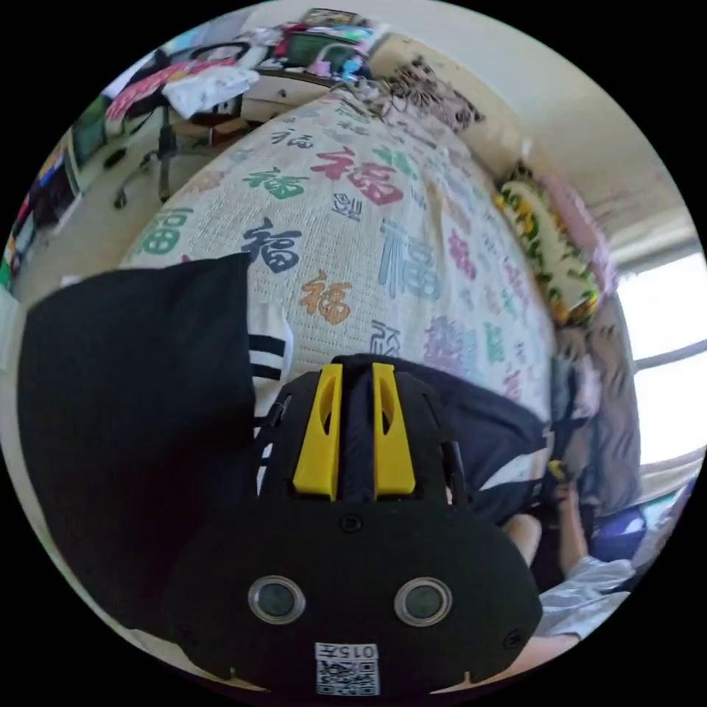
**Please compare the spot at x=365, y=347 and the spot at x=238, y=274 and say which is nearer to the camera. Answer in a sentence.**
I'd say the spot at x=238, y=274.

**What's the 3D distance the spot at x=445, y=275 to the spot at x=431, y=297? Tell me briefly.**
Straight line: 0.075 m.

**Looking at this photo, what's the depth of the spot at x=431, y=297? Tell me briefly.**
About 0.319 m from the camera.

**What distance is there between the spot at x=238, y=274 and the spot at x=454, y=389? Tell me briefly.**
About 0.305 m.

**distance camera the spot at x=326, y=234
Answer in a sentence.**
It's roughly 0.248 m from the lens.

**Could you figure out which of the spot at x=445, y=275 and the spot at x=325, y=201 is farther away? Answer in a sentence.**
My answer is the spot at x=445, y=275.

**How far does the camera sit from the spot at x=454, y=389? Answer in a sentence.**
I'd estimate 0.296 m.

